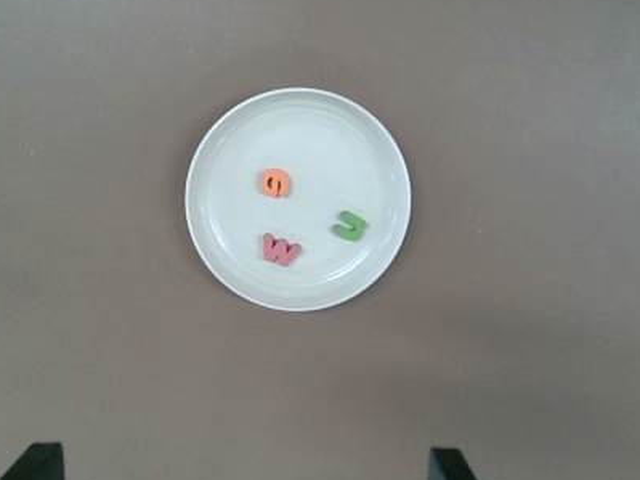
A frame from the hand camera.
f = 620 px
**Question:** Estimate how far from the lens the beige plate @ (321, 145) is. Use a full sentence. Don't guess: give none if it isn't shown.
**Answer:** The scene depth at the beige plate @ (321, 145) is 55.6 centimeters.

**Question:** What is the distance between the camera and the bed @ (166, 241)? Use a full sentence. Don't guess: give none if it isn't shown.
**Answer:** none

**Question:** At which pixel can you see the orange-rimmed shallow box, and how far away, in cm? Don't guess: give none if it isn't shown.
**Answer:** none

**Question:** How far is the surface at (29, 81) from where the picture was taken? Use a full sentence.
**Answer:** As far as I can tell, the surface at (29, 81) is 53.9 centimeters from the camera.

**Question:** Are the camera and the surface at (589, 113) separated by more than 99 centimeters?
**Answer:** Nope

